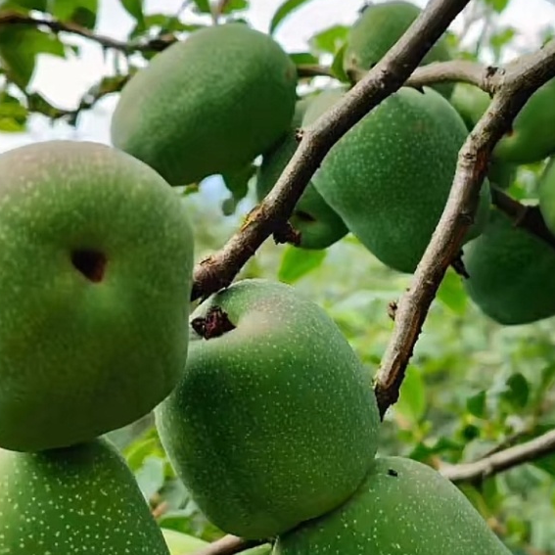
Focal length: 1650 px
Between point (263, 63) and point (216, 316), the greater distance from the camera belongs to point (263, 63).
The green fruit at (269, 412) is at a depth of forty-five centimetres.
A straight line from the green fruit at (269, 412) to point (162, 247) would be six centimetres long.
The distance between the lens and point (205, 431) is forty-five centimetres.
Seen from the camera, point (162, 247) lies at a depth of forty-one centimetres.
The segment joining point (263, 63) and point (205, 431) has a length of eighteen centimetres.
